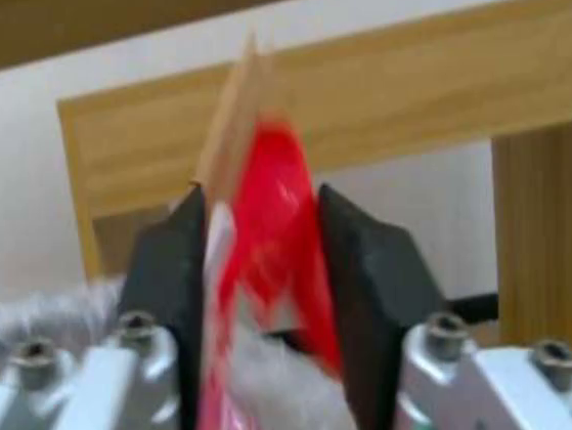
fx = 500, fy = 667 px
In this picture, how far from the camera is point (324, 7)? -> 1.020 meters
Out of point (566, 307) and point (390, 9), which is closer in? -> Point (566, 307)
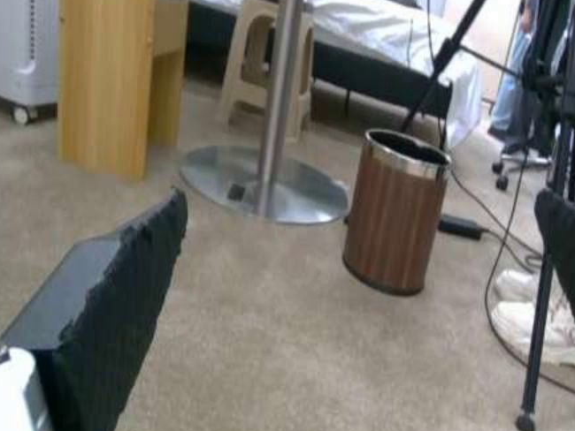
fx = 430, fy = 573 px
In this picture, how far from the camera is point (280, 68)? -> 1.345 meters
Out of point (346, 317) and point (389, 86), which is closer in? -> Point (346, 317)
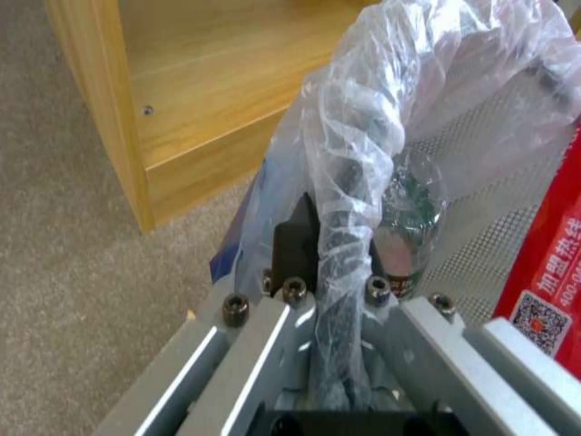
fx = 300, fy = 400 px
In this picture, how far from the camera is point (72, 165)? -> 0.420 meters
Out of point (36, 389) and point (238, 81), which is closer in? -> Point (36, 389)
